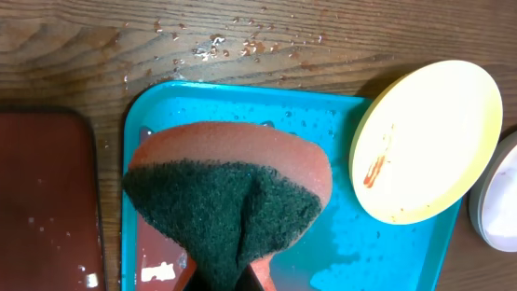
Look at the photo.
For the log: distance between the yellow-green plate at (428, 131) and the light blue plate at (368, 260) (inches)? 7.0
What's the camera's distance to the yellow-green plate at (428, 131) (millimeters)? 345
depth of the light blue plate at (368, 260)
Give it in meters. 0.393
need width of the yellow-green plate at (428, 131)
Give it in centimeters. 18.5
